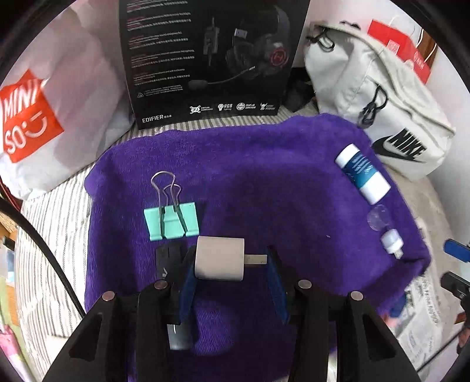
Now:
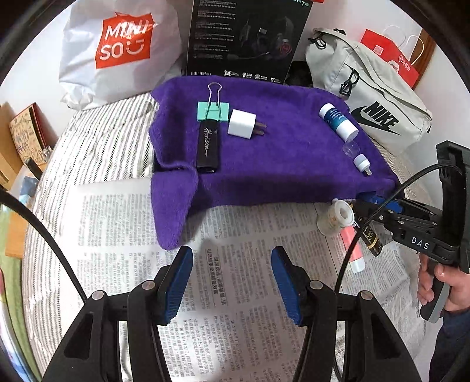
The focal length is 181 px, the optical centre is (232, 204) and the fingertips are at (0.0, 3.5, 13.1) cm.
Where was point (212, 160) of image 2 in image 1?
[182, 338]
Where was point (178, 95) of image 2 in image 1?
[115, 191]
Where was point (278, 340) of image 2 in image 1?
out of view
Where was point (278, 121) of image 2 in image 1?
[280, 203]
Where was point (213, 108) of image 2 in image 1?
[171, 217]
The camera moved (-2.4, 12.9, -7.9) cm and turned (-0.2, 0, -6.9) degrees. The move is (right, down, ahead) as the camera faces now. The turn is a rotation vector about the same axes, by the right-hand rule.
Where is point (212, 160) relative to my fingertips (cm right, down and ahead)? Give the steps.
Match in image 1: (182, 338)
Lens distortion: too large to triangulate
Depth by eye ~ 17.5 cm
Right of the camera = (x - centre x) * depth / focal length = (212 - 232) * 17.5 / 181 = -1.9 cm
Down from the camera = (y - centre y) * depth / focal length = (160 - 204) * 17.5 / 181 = -4.3 cm
From the fingertips = (right, down, depth) - fingertips = (-1.9, -4.3, 17.5) - (0.0, 3.5, 13.1) = (-1.9, -7.8, 4.4) cm
Is that point where the fingertips would close? no
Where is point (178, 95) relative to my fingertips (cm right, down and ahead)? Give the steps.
Match in image 1: (115, 191)
Lens distortion: too large to triangulate
Depth by eye ~ 21.4 cm
Right of the camera ~ -7.6 cm
Down from the camera ~ -15.5 cm
From the fingertips = (right, down, depth) - fingertips = (-7.6, -15.5, 21.4) - (0.0, 3.5, 13.1) = (-7.6, -19.0, 8.3) cm
Is that point where the fingertips would close? no
